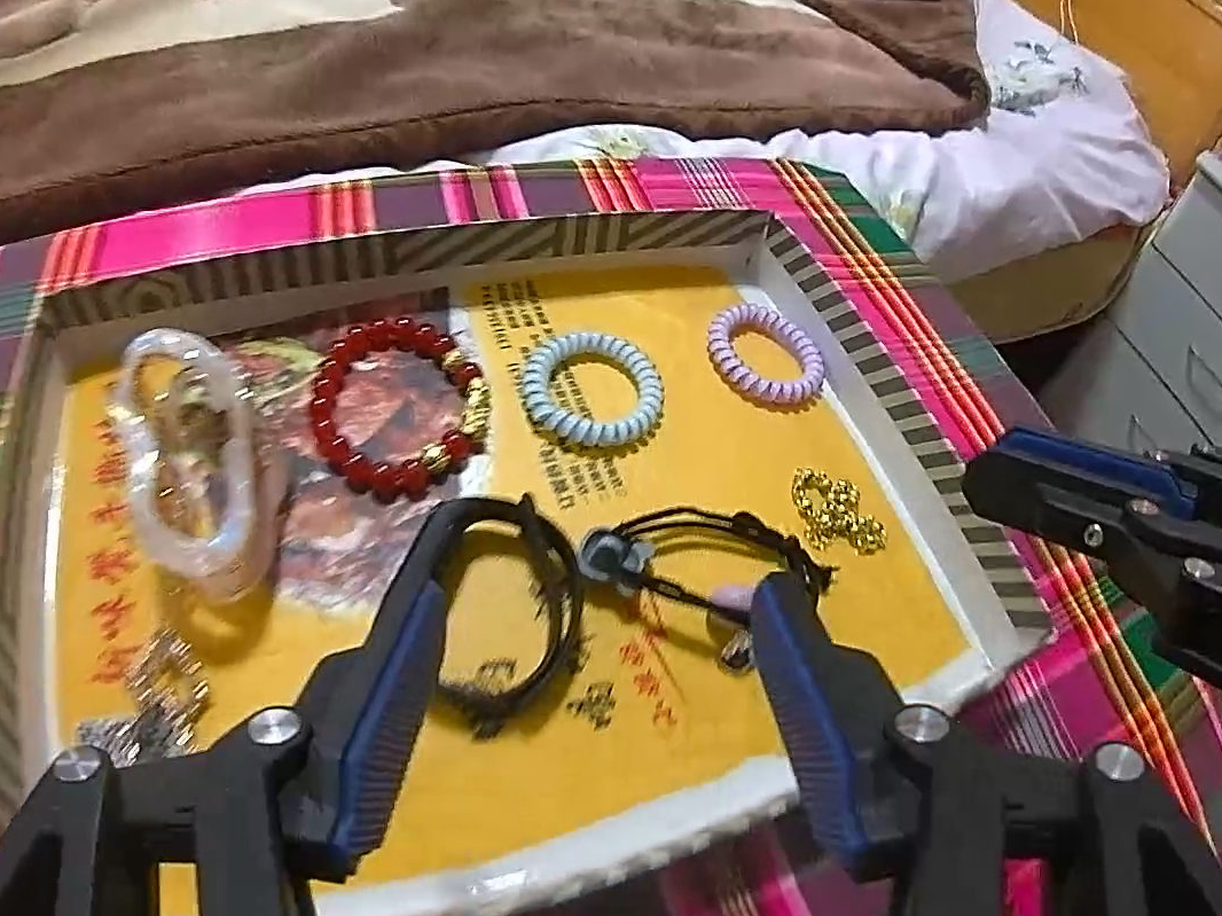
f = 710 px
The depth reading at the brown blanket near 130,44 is 48.2 centimeters.
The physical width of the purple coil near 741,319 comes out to 5.4 centimeters.
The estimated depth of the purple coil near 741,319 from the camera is 30.6 centimeters.
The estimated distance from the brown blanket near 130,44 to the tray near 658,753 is 69.7 centimeters.
